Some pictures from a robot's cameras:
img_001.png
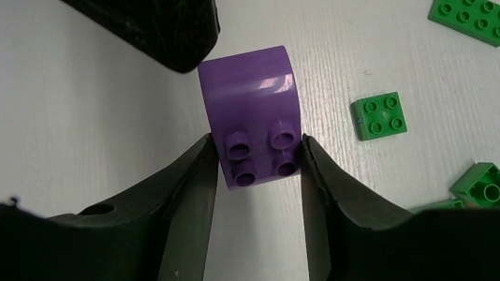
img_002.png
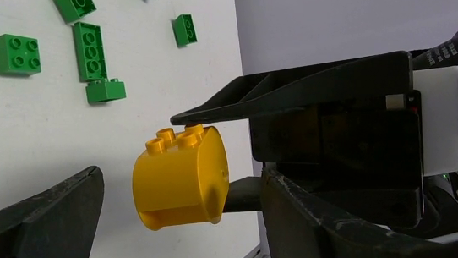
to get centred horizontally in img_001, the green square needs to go left.
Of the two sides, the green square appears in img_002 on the left.
